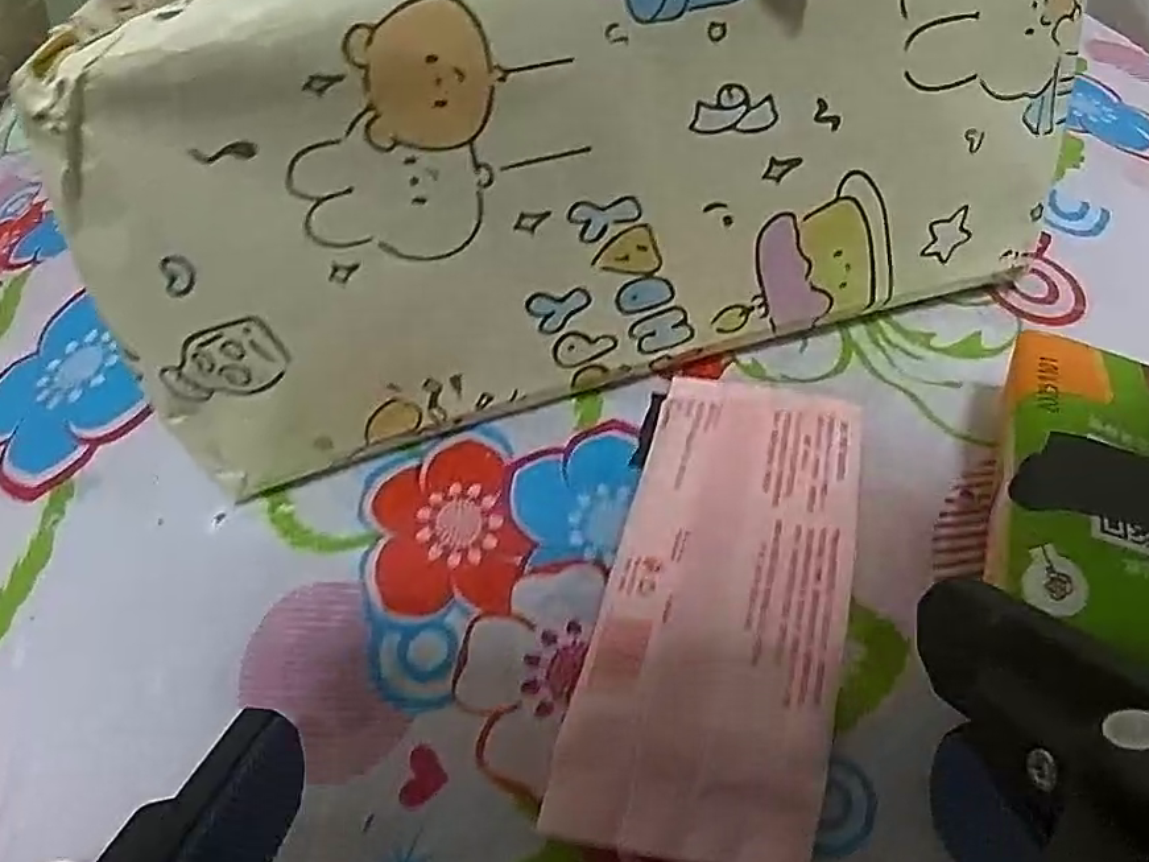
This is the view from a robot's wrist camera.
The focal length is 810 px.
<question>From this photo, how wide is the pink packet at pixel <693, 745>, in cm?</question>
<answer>3.8 centimeters</answer>
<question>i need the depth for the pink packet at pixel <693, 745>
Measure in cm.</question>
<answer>11.1 centimeters</answer>
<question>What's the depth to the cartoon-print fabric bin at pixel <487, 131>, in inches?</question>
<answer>4.4 inches</answer>
